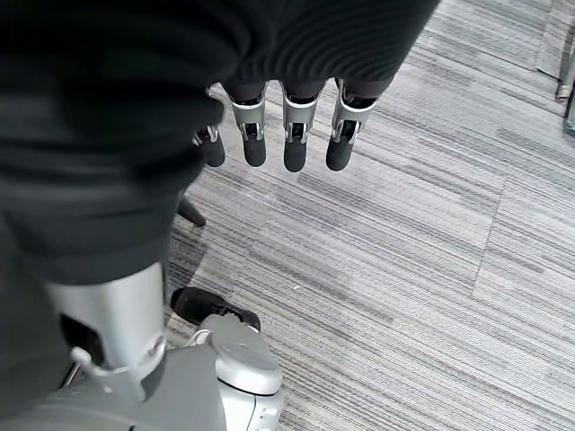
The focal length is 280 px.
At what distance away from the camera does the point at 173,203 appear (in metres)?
0.063

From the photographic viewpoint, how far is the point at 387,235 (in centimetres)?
61.6

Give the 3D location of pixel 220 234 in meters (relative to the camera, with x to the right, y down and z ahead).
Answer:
(-0.117, 0.011, 0.624)

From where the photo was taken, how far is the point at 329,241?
2.014ft

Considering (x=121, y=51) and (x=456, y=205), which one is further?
(x=456, y=205)

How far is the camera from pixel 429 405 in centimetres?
54.0

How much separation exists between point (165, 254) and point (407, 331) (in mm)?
613

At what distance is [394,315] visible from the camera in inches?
22.73

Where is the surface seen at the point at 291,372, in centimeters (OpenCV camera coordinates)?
(3.5, 27.9, 55.8)

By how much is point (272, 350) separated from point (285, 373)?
0.048 metres

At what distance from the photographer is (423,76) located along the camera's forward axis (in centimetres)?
70.7

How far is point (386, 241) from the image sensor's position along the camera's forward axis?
2.009 ft

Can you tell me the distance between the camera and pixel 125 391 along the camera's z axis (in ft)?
0.296

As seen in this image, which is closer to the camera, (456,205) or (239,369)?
(239,369)

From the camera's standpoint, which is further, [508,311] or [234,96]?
[508,311]

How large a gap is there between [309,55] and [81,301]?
79 millimetres

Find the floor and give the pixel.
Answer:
(431,270)

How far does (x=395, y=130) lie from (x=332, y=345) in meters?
0.508
